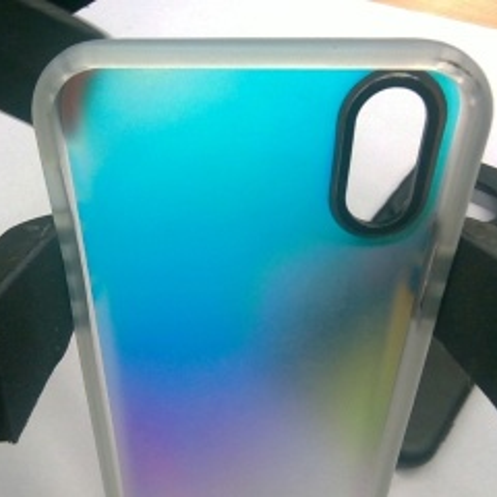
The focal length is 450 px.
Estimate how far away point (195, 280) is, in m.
0.079
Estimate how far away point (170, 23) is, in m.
0.414
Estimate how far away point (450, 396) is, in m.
0.177
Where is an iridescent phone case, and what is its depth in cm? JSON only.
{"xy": [243, 301], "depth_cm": 8.1}
